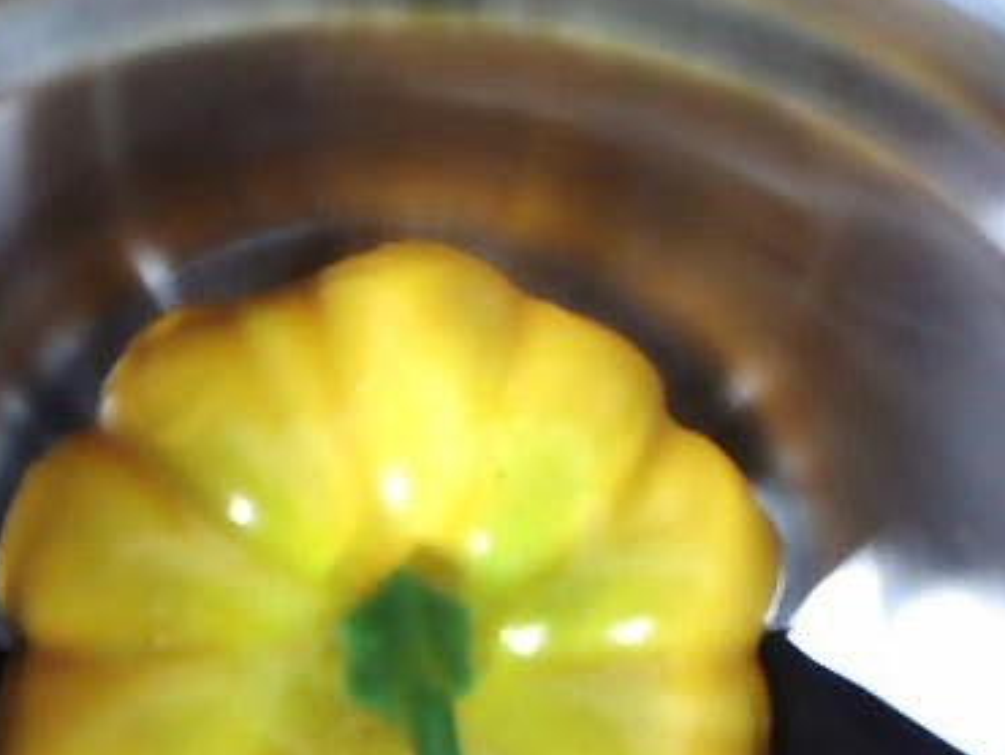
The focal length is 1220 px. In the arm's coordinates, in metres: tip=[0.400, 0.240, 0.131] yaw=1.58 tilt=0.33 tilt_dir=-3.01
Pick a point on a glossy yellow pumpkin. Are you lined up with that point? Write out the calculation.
Glossy yellow pumpkin: at (389, 631)
Spot straight below the gripper: (387, 680)
Gap right in the picture ≈ 0.000 m
Gap up in the picture ≈ 0.011 m
Picture right, in the arm's axes = (cos(yaw), sin(yaw)) = (cos(1.58), sin(1.58)) = (-0.009, 1.000)
Picture up, in the arm's axes = (-sin(yaw), cos(yaw)) = (-1.000, -0.009)
Move = gap right × picture right + gap up × picture up = 0.000 × (-0.009, 1.000) + 0.011 × (-1.000, -0.009) = (-0.011, 0.000) m
Target = tip + move = (0.400, 0.240) + (-0.011, 0.000) = (0.389, 0.240) m
Distance to move = √((-0.011)² + 0.000²) = 0.011 m
Lined up (within 0.02 m)? 0.011 < 0.02, so yes
